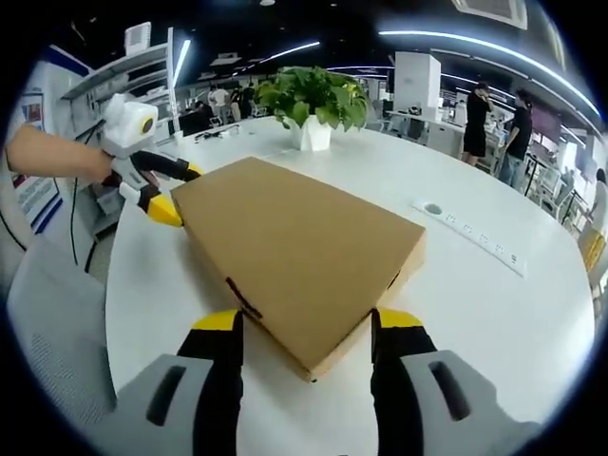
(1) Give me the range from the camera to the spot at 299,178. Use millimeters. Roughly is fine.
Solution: 240 mm
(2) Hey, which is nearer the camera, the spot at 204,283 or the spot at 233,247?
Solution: The spot at 233,247
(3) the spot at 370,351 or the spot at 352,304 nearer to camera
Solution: The spot at 352,304
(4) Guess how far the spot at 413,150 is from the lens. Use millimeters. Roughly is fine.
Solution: 717 mm
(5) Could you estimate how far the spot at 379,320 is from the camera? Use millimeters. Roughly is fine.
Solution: 87 mm
